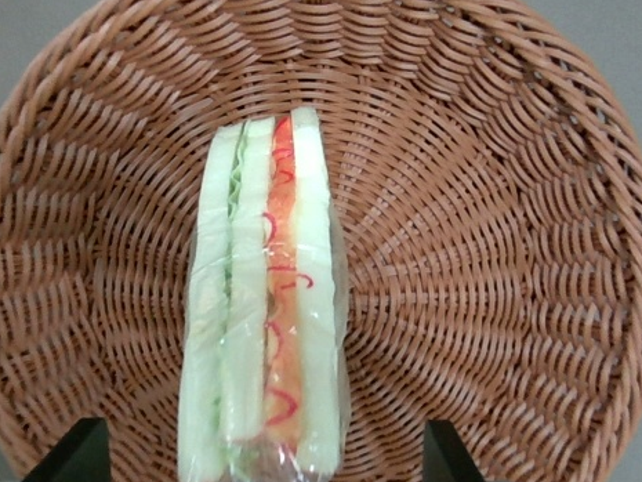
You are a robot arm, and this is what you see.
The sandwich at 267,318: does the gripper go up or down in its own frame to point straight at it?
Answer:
Up
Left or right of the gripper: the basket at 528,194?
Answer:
Right
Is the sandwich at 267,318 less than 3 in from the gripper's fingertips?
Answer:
Yes
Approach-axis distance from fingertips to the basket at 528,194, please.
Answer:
9.7 cm
